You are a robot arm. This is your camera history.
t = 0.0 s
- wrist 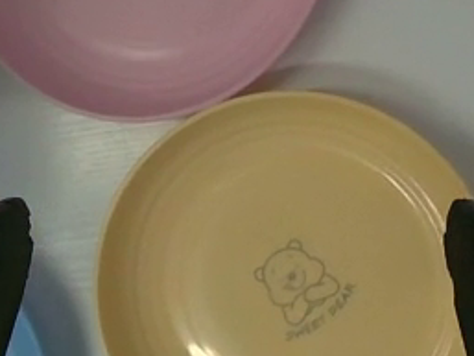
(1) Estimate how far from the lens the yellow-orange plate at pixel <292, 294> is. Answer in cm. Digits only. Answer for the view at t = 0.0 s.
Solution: 37.7
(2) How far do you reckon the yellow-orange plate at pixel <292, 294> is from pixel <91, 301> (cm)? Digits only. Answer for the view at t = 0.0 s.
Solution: 11.0
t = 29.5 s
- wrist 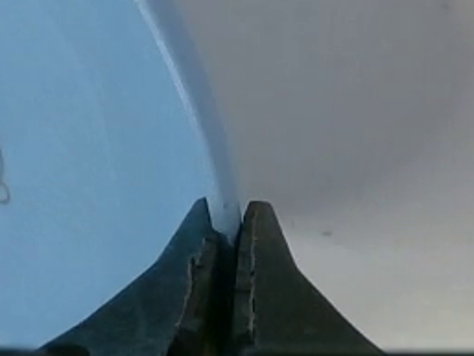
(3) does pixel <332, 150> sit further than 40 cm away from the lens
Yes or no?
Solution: no
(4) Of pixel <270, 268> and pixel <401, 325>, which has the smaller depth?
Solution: pixel <270, 268>
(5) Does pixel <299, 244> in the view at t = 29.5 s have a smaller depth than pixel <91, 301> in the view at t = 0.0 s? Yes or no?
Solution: yes
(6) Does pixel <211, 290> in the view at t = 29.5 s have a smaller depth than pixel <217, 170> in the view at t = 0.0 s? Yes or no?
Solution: yes
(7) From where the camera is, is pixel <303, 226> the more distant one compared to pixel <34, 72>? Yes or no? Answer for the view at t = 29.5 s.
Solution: yes
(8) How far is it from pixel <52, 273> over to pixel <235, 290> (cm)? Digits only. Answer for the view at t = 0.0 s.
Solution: 10.2
